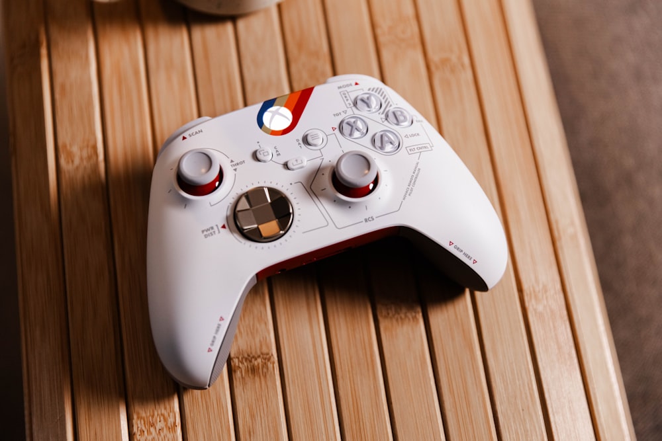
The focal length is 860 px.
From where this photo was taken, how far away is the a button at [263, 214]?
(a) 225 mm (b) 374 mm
b
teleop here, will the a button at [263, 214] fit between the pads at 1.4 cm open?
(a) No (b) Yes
a
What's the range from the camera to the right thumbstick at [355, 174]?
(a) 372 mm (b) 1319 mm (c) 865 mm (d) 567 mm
a
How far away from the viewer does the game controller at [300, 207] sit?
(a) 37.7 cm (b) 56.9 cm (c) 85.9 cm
a
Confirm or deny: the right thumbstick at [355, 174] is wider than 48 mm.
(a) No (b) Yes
a
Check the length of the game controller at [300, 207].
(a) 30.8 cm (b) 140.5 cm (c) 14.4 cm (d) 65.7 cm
c
